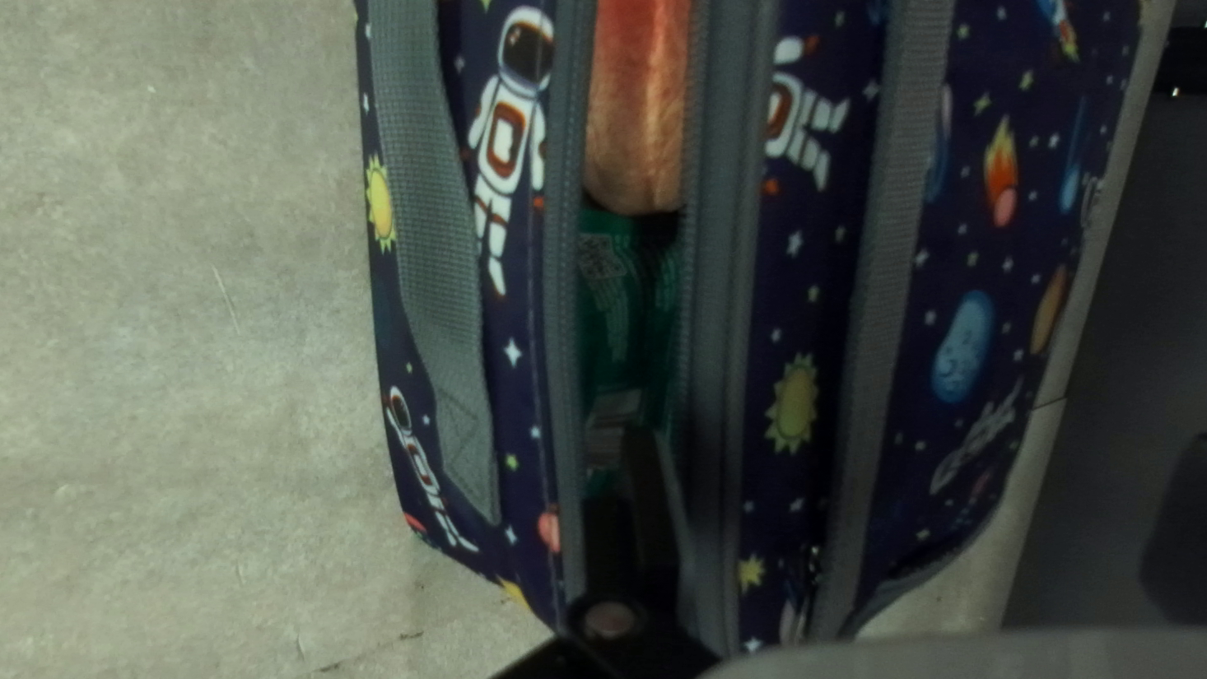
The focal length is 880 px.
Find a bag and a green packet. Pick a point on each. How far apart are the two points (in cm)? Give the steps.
Bag: pixel (803, 323), depth ≈ 16.8 cm
Green packet: pixel (627, 290), depth ≈ 17.7 cm
Gap across the image ≈ 3.3 cm
Depth gap = 17.7 - 16.8 = 0.9 cm
Distance = sqrt(gap across the image^2 + depth gap^2) = sqrt(3.3^2 + 0.9^2) = 3.4 cm
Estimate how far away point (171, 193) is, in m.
0.191
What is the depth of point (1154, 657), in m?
0.080
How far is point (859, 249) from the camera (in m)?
0.171
